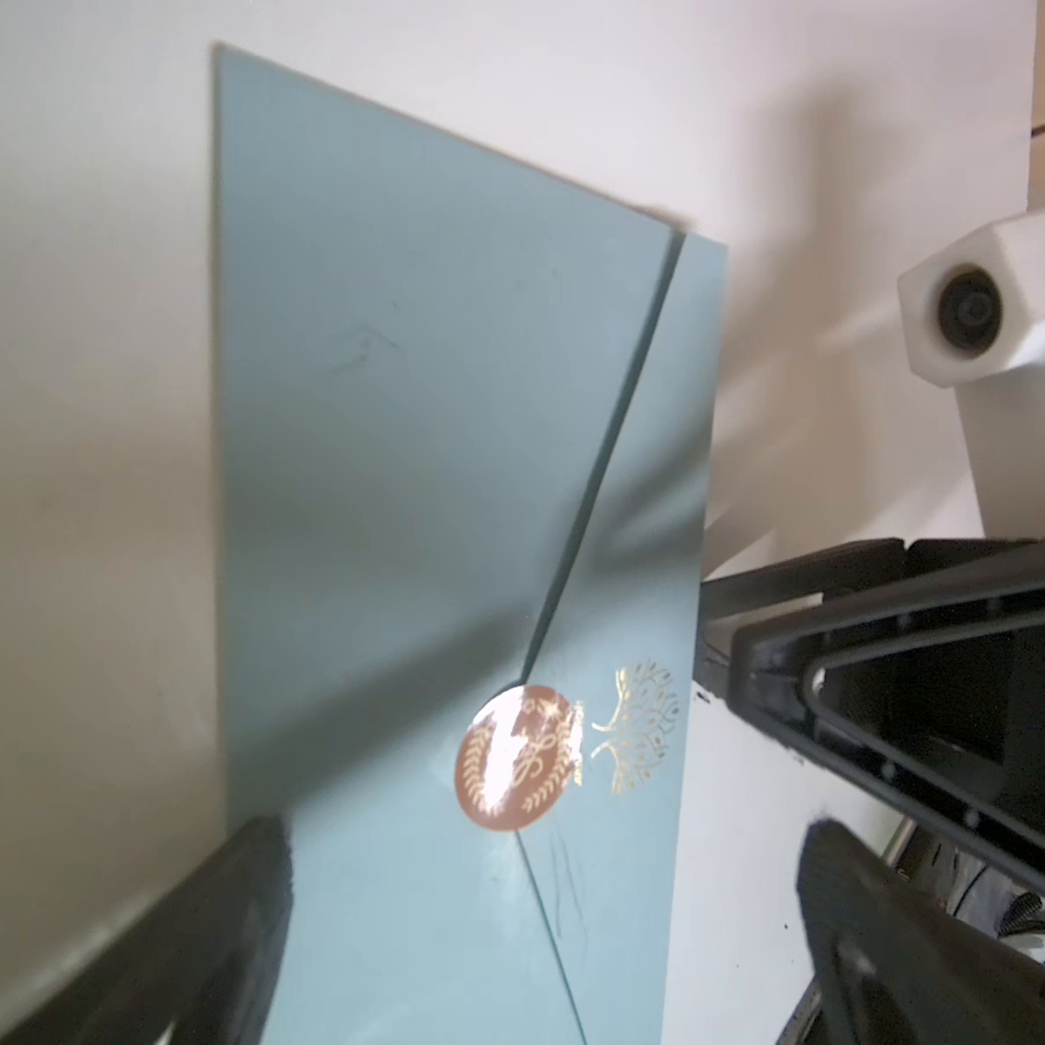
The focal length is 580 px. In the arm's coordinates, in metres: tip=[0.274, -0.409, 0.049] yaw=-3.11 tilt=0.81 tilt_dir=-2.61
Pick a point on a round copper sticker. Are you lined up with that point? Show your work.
Round copper sticker: at (520, 758)
Where the gripper would land if it went straight down: (454, 784)
Offset right in the image ≈ 0.016 m
Offset up in the image ≈ -0.001 m
Image right, in the arm's axes = (cos(yaw), sin(yaw)) = (cos(-3.11), sin(-3.11)) = (-1.000, -0.032)
Image up, in the arm's axes = (-sin(yaw), cos(yaw)) = (0.032, -1.000)
Move = offset right · image right + offset up · image up = 0.016 · (-1.000, -0.032) + (-0.001) · (0.032, -1.000) = (-0.016, 0.000) m
Goal = tip + move = (0.274, -0.409) + (-0.016, 0.000) = (0.258, -0.409) m
Distance to move = √((-0.016)² + 0.000²) = 0.016 m
Lined up (within 0.02 m)? 0.016 < 0.02, so yes
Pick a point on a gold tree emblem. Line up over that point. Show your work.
Gold tree emblem: at (640, 728)
Where the gripper would land if it went straight down: (454, 784)
Offset right in the image ≈ 0.056 m
Offset up in the image ≈ -0.006 m (as if seen from straight overhead; perspective puts the point's pixel above the landing spot)
Image right, in the arm's axes = (cos(yaw), sin(yaw)) = (cos(-3.11), sin(-3.11)) = (-1.000, -0.032)
Image up, in the arm's axes = (-sin(yaw), cos(yaw)) = (0.032, -1.000)
Move = offset right · image right + offset up · image up = 0.056 · (-1.000, -0.032) + (-0.006) · (0.032, -1.000) = (-0.056, 0.004) m
Goal = tip + move = (0.274, -0.409) + (-0.056, 0.004) = (0.218, -0.405) m
Distance to move = √((-0.056)² + 0.004²) = 0.056 m
Lined up to begin with (within 0.02 m)? 0.056 ≥ 0.02, so no
